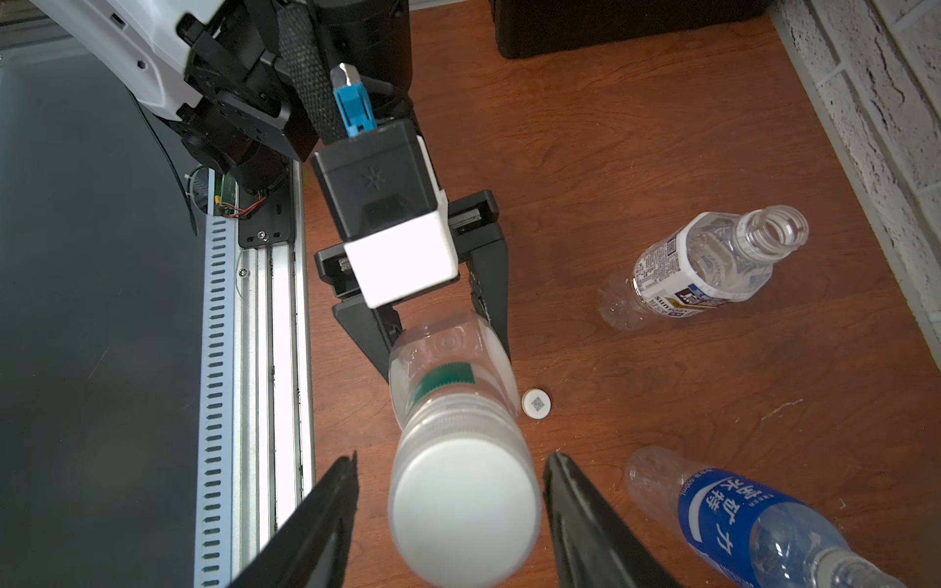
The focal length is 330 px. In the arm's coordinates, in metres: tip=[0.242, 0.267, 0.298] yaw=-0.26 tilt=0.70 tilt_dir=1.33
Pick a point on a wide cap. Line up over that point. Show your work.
Wide cap: at (466, 509)
Spot straight below the gripper: (456, 476)
Offset right in the picture ~ 0.003 m
Offset up in the picture ~ -0.003 m
Picture right, in the arm's axes = (cos(yaw), sin(yaw)) = (cos(-0.26), sin(-0.26)) = (0.966, -0.257)
Picture up, in the arm's axes = (-sin(yaw), cos(yaw)) = (0.257, 0.966)
Move = offset right * picture right + offset up * picture up = 0.003 * (0.966, -0.257) + (-0.003) * (0.257, 0.966) = (0.002, -0.004) m
Goal = tip + move = (0.242, 0.267) + (0.002, -0.004) = (0.244, 0.263) m
Length of the move = sqrt(0.002**2 + (-0.004)**2) = 0.004 m
Already lined up (within 0.02 m)? 0.004 < 0.02, so yes
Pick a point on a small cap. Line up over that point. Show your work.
Small cap: at (536, 404)
Spot straight below the gripper: (456, 476)
Offset right in the picture ~ 0.087 m
Offset up in the picture ~ -0.004 m
Picture right, in the arm's axes = (cos(yaw), sin(yaw)) = (cos(-0.26), sin(-0.26)) = (0.966, -0.257)
Picture up, in the arm's axes = (-sin(yaw), cos(yaw)) = (0.257, 0.966)
Move = offset right * picture right + offset up * picture up = 0.087 * (0.966, -0.257) + (-0.004) * (0.257, 0.966) = (0.083, -0.026) m
Goal = tip + move = (0.242, 0.267) + (0.083, -0.026) = (0.325, 0.241) m
Length of the move = sqrt(0.083**2 + (-0.026)**2) = 0.087 m
Already lined up (within 0.02 m)? 0.087 >= 0.02, so no
